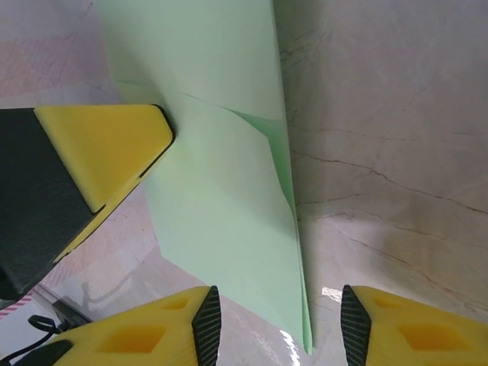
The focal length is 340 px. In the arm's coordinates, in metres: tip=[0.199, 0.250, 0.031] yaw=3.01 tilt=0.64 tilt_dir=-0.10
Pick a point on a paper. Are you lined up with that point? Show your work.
Paper: pixel (188, 29)
Where the gripper would land if lowered straight down: (324, 255)
Error right in the picture ~ -0.050 m
Error up in the picture ~ 0.065 m
Picture right, in the arm's axes = (cos(yaw), sin(yaw)) = (cos(3.01), sin(3.01)) = (-0.991, 0.131)
Picture up, in the arm's axes = (-sin(yaw), cos(yaw)) = (-0.131, -0.991)
Move = error right * picture right + error up * picture up = -0.050 * (-0.991, 0.131) + 0.065 * (-0.131, -0.991) = (0.041, -0.071) m
Goal = tip + move = (0.199, 0.250) + (0.041, -0.071) = (0.240, 0.179) m
Distance to move = sqrt(0.041**2 + (-0.071)**2) = 0.082 m
Lined up (within 0.02 m)? 0.082 >= 0.02, so no
